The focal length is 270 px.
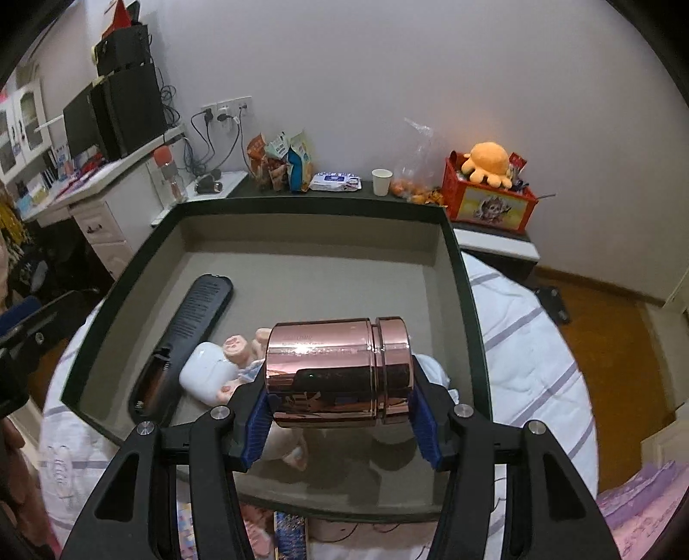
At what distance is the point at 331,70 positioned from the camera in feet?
2.256

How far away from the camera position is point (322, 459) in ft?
0.470

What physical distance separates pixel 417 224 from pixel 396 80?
0.827 m

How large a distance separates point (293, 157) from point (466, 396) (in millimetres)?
928

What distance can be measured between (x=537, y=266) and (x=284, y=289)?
4.855ft

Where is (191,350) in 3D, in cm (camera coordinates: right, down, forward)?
(-11.4, 4.2, 18.0)

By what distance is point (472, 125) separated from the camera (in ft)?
2.444

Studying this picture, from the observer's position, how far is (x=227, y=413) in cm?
7.4

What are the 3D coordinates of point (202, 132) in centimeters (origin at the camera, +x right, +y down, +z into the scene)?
(-60.5, -71.8, 90.1)

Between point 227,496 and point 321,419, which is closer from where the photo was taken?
point 227,496

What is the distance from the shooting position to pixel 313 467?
0.459ft

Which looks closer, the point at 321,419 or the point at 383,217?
the point at 321,419

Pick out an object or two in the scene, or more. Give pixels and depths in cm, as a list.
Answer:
- dark box (463, 286): 16.8 cm
- small pink figurine (237, 349): 13.4 cm
- rose-gold metal canister (338, 371): 9.2 cm

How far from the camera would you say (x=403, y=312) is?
21.6cm

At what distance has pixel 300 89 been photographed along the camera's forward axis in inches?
29.90

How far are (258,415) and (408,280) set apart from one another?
0.189m

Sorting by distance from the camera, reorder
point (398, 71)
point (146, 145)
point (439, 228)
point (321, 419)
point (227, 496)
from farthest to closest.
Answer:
point (146, 145) > point (398, 71) > point (439, 228) > point (321, 419) > point (227, 496)

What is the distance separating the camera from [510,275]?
82.9 cm
